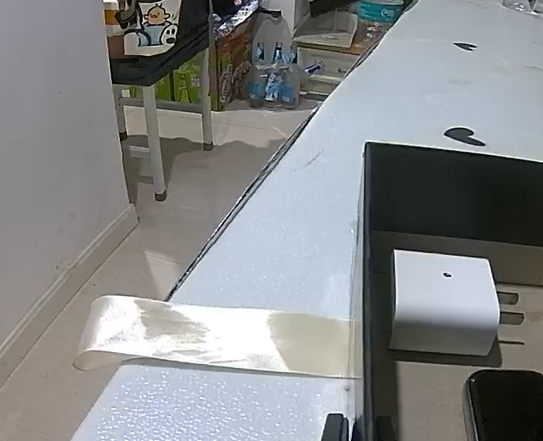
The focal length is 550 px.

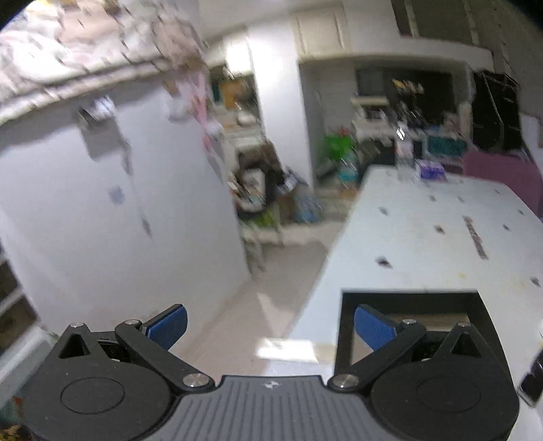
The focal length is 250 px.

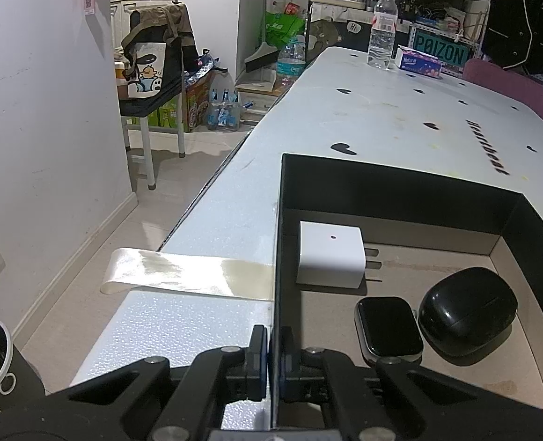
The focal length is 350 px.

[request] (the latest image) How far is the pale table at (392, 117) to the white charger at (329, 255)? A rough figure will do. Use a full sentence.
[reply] The segment joining the pale table at (392, 117) and the white charger at (329, 255) has a length of 39 centimetres.
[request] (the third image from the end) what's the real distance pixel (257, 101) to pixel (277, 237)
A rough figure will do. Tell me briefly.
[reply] The distance from pixel (257, 101) to pixel (277, 237) is 199 centimetres.
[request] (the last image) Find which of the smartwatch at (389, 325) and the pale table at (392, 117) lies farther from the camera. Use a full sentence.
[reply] Comparing the smartwatch at (389, 325) with the pale table at (392, 117), the object at greater depth is the pale table.
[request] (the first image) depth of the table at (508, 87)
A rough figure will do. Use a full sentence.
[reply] Judging by eye, the table at (508, 87) is 48 centimetres from the camera.
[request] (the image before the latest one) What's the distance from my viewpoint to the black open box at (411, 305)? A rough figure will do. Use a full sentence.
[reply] The depth of the black open box at (411, 305) is 28 centimetres.
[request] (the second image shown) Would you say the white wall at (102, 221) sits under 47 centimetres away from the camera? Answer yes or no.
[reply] No.
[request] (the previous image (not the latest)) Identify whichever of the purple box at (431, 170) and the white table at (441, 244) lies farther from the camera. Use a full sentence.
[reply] As for the purple box at (431, 170) and the white table at (441, 244), the farther away is the purple box.
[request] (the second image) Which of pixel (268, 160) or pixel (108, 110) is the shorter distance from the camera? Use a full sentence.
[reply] Between pixel (268, 160) and pixel (108, 110), the one closer to the camera is pixel (108, 110).
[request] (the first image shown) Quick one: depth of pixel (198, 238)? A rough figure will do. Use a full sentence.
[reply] Seen from the camera, pixel (198, 238) lies at a depth of 149 centimetres.
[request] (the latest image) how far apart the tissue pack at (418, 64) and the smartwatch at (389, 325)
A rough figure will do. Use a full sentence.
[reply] A string stretched from the tissue pack at (418, 64) to the smartwatch at (389, 325) would measure 87 centimetres.
